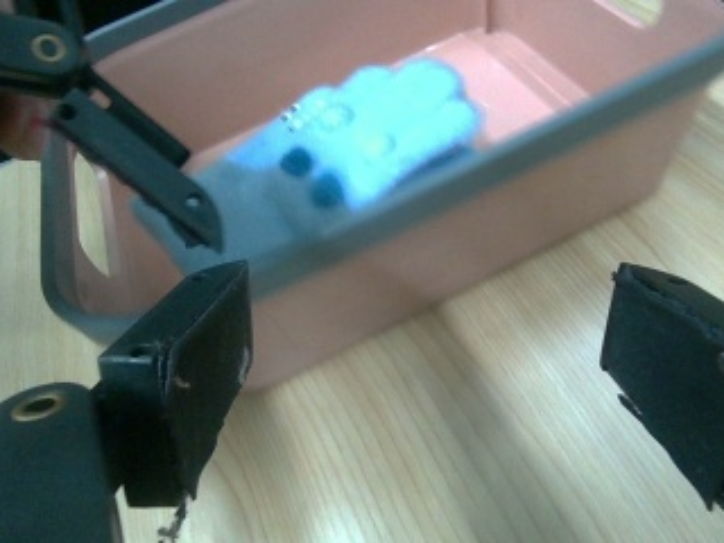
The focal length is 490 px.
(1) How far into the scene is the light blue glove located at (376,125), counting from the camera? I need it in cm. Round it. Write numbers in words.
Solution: twenty centimetres
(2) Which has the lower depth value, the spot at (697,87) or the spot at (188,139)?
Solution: the spot at (697,87)
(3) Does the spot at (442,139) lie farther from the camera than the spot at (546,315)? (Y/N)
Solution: N
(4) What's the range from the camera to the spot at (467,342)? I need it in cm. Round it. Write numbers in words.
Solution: twenty-one centimetres
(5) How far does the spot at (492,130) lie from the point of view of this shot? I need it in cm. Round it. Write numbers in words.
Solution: twenty-seven centimetres
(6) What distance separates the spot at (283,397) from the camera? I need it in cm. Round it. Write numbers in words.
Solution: twenty-two centimetres
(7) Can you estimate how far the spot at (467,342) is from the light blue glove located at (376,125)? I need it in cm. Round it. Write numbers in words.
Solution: ten centimetres
